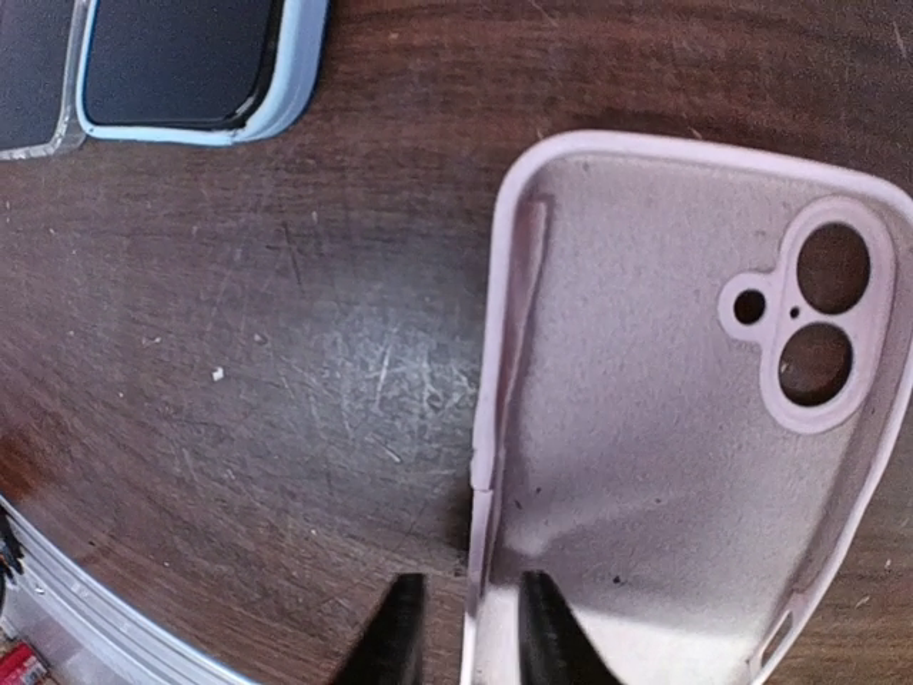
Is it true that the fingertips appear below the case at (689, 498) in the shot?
Yes.
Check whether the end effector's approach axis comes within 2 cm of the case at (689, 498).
No.
